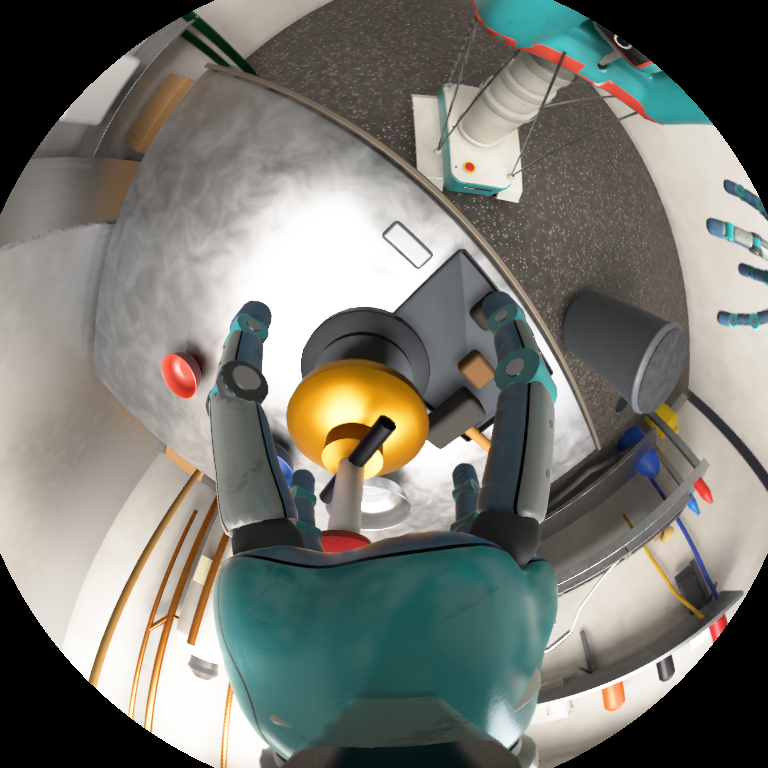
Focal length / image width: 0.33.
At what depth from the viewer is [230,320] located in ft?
1.103

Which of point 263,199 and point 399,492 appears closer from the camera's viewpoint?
point 263,199

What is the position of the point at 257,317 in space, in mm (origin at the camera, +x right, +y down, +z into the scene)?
(-47, -25, 84)

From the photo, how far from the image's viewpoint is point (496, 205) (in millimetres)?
854

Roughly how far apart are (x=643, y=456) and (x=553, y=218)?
210.7cm

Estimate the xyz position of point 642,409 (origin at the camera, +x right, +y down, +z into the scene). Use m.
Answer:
(1.082, 0.107, 0.657)

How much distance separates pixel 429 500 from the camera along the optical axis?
0.556 metres

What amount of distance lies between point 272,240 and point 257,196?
7.2 cm

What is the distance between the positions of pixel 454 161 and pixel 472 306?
28.18 inches

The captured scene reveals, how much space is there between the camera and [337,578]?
0.091ft

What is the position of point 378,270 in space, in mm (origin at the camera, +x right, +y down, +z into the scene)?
(-7, -148, 307)

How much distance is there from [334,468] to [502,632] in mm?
222

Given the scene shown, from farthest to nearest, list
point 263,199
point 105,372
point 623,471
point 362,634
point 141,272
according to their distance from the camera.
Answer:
point 623,471
point 105,372
point 141,272
point 263,199
point 362,634

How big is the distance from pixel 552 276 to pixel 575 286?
0.176 meters

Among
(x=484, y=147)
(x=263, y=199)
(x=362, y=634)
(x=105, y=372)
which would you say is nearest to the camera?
(x=362, y=634)

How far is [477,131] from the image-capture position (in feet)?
1.533

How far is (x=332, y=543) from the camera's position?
131mm

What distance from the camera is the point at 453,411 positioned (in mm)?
361

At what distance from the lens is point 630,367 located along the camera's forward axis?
0.641 metres

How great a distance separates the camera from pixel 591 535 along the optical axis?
1625 millimetres

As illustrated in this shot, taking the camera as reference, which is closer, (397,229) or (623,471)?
(397,229)

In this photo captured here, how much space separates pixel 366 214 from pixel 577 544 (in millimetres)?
3096

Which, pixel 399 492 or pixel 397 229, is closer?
pixel 397 229
